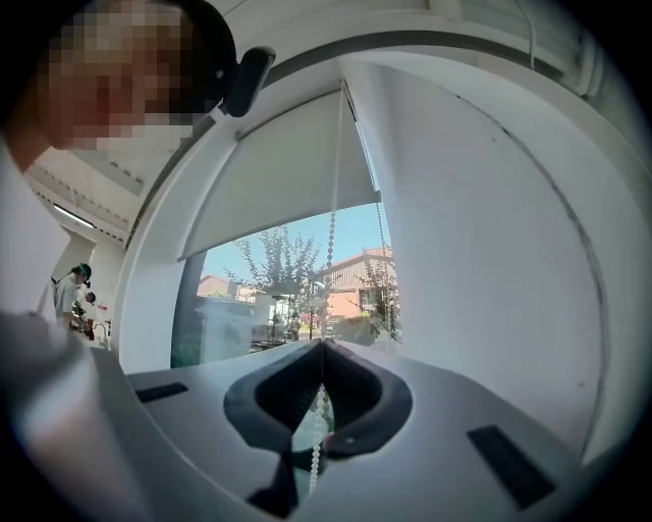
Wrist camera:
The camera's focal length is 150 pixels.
Operator: In three-dimensional space, how far apart are the point at (337, 127) and the point at (339, 149)? Roughly is fine.
Robot: About 6 in apart.
Operator: How far away from the viewer does the point at (309, 146) sit? Roughly is fine.
Robot: Looks like 16 in.
Operator: From this vantage point, how far off is the point at (337, 127)? Roughly is fine.
Robot: About 16 in.
